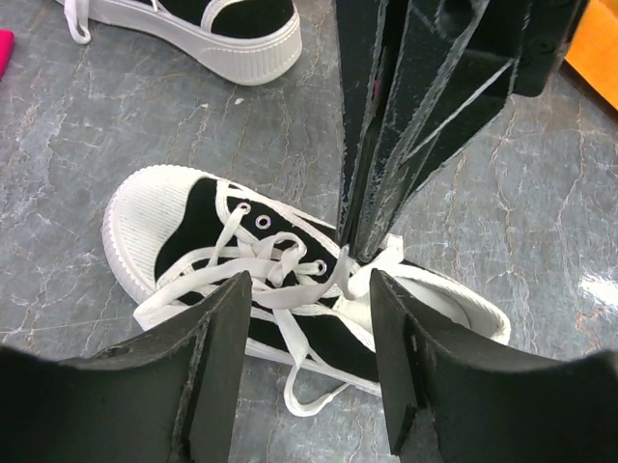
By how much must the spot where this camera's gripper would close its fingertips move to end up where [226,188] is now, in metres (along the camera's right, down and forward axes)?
(-0.051, -0.045, 0.078)

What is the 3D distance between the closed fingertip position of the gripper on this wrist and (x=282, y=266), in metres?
0.043

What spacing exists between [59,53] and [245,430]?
0.318m

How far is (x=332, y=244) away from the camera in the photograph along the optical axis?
20.3 centimetres

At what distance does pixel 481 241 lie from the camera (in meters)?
0.293

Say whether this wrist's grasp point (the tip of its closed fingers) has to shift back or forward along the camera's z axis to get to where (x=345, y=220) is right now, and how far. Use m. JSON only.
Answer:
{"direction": "back", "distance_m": 0.021}

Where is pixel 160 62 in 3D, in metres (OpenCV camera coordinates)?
(-0.127, -0.141, 0.310)

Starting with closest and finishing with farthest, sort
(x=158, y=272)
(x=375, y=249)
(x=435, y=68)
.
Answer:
(x=435, y=68) < (x=375, y=249) < (x=158, y=272)

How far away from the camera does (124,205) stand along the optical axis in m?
0.221

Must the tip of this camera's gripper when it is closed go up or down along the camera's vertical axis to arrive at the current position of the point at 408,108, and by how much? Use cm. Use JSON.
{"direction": "up", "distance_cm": 5.2}

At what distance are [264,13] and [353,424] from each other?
0.278 metres

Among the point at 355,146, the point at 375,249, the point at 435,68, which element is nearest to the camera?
the point at 435,68

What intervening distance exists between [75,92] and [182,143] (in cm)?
9.3

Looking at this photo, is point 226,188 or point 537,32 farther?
point 226,188

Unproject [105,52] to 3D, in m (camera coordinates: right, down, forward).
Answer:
(-0.171, -0.148, 0.306)

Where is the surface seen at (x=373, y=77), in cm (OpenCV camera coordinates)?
(1.6, -4.2, 10.3)

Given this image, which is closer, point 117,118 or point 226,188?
point 226,188

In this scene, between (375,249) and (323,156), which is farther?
(323,156)

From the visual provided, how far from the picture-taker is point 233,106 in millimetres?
305

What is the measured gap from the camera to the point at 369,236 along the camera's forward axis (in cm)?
12.7

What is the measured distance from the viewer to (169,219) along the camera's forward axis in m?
0.223

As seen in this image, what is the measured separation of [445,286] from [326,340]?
0.215 feet

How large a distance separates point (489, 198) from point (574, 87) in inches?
6.69

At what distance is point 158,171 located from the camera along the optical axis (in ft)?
0.766

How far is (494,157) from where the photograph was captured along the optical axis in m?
0.323

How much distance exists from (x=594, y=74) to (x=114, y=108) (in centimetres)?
42.1

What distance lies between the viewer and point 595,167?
33.5 centimetres
